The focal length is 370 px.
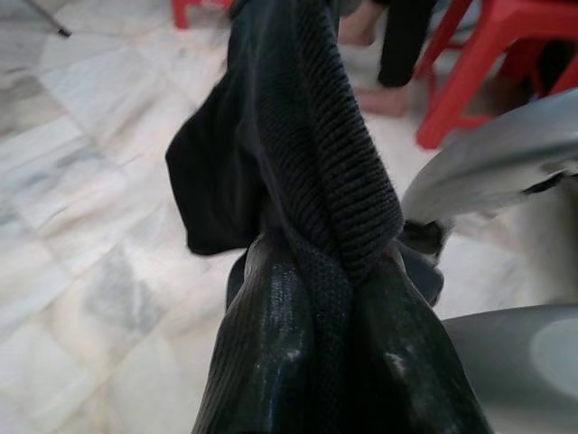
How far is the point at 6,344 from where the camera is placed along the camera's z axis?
2.849 feet

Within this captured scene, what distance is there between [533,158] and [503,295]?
668mm

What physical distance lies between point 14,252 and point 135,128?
1.569 feet

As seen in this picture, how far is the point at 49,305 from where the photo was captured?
90.5cm

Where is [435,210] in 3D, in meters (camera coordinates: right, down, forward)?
(0.185, -0.009, 0.479)

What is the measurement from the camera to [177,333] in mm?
872

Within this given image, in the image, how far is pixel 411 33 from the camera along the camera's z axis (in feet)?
3.096

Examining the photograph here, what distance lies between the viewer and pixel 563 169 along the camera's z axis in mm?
343

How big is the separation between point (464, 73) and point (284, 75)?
3.203 ft

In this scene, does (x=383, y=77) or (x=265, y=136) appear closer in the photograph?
(x=265, y=136)

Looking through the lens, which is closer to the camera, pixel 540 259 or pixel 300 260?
pixel 300 260

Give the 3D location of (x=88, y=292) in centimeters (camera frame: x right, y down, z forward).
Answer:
(-52.0, 18.9, 91.6)

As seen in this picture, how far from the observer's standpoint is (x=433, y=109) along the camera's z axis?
100.9 cm

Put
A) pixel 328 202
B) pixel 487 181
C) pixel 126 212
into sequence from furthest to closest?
pixel 126 212 → pixel 487 181 → pixel 328 202

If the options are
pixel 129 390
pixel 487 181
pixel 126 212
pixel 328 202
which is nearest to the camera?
pixel 328 202

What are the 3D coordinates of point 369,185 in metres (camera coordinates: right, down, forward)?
(0.013, -0.005, 0.063)

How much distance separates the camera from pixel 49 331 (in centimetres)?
87.9

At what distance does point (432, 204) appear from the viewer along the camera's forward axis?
1.563 ft

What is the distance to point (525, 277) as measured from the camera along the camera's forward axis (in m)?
0.926

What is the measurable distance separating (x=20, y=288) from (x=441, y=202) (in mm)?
1014

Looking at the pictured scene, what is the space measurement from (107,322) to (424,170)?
0.809 metres

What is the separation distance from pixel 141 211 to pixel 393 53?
2.701 feet

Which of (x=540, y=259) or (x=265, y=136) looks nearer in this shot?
(x=265, y=136)
